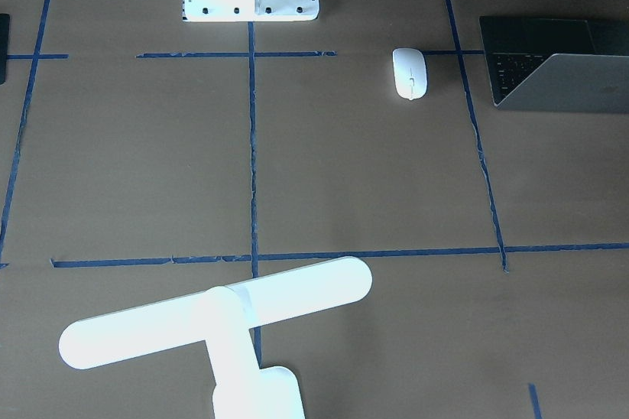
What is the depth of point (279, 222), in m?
0.862
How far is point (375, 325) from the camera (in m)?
0.804
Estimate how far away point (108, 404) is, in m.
0.742
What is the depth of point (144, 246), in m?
0.838
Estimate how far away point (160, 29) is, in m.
1.014
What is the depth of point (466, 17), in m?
1.062
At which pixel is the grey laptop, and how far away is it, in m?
(549, 65), 0.781 m
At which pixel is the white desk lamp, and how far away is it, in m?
(259, 415), 0.420 m
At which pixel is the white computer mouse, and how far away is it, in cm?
(409, 64), 97.5 cm
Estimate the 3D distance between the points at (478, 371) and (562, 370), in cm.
12.5
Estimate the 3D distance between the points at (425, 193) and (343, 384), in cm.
34.0
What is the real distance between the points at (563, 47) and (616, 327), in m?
0.531
